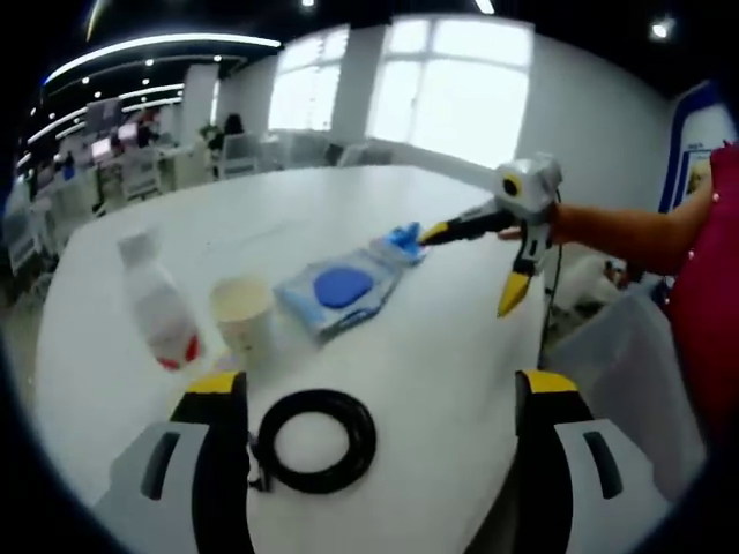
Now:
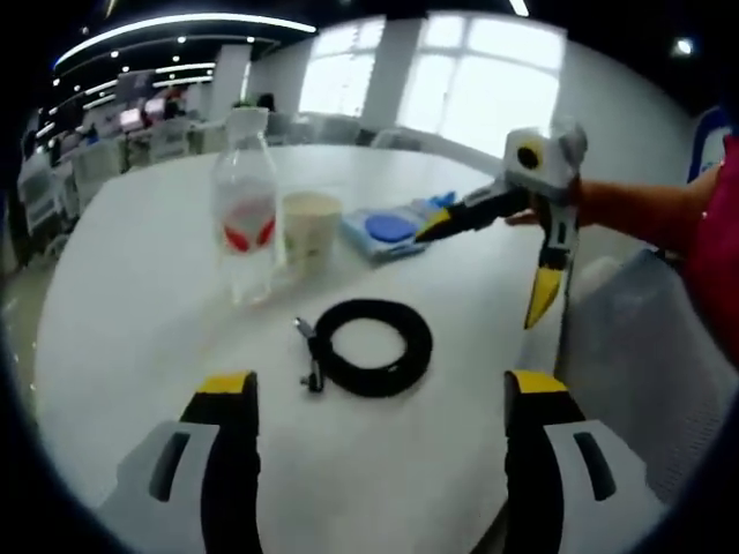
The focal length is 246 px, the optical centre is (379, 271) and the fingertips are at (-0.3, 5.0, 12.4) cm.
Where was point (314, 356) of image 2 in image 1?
[259, 461]
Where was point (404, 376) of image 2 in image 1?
[345, 477]
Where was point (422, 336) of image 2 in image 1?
[364, 428]
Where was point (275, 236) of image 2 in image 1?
[203, 342]
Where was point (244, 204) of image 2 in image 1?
[160, 334]
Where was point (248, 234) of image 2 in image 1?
[175, 357]
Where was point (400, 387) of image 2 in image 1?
[345, 483]
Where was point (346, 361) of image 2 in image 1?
[288, 468]
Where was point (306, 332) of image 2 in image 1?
[249, 439]
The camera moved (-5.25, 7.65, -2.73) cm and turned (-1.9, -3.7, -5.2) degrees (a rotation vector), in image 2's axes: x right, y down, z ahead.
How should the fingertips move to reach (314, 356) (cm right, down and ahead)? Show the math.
Same point in image 1: (259, 461)
Lens distortion: too large to triangulate
Estimated depth ≈ 17.4 cm
Right of the camera ≈ -5.0 cm
Down from the camera ≈ 6.4 cm
From the fingertips = (right, down, depth) - fingertips = (-5.0, 6.4, 17.4) - (-0.3, 5.0, 12.4) = (-4.7, 1.4, 5.0) cm
Between the fingers? no
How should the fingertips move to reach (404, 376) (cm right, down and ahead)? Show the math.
Same point in image 1: (345, 477)
Lens distortion: too large to triangulate
Estimated depth ≈ 18.0 cm
Right of the camera ≈ 2.0 cm
Down from the camera ≈ 8.3 cm
From the fingertips = (right, down, depth) - fingertips = (2.0, 8.3, 18.0) - (-0.3, 5.0, 12.4) = (2.3, 3.3, 5.6) cm
Between the fingers? no
